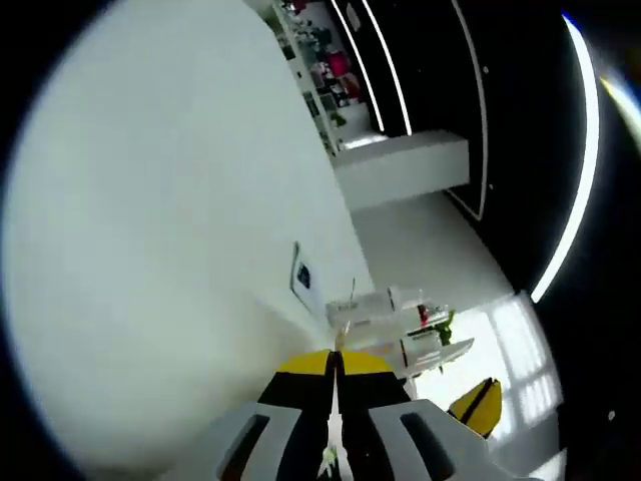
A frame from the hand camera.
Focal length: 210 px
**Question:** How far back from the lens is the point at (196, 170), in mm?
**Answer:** About 97mm

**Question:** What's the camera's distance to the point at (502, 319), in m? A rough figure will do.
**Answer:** About 1.77m

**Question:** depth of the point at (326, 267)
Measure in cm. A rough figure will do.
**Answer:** About 31cm

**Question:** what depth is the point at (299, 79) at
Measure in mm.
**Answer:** About 1607mm

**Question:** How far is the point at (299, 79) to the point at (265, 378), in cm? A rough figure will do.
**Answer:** About 236cm

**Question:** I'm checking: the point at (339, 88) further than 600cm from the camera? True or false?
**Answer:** False

